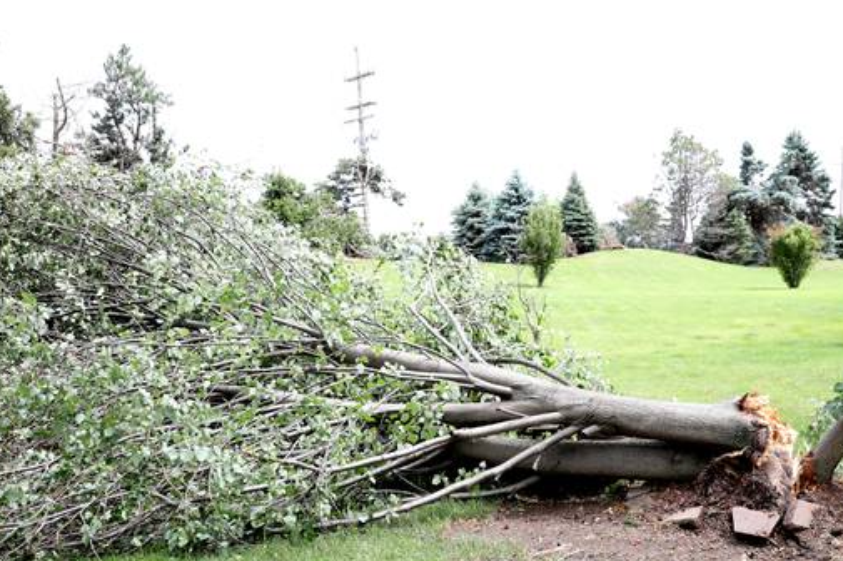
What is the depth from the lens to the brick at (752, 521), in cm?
523.0
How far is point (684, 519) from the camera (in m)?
5.531
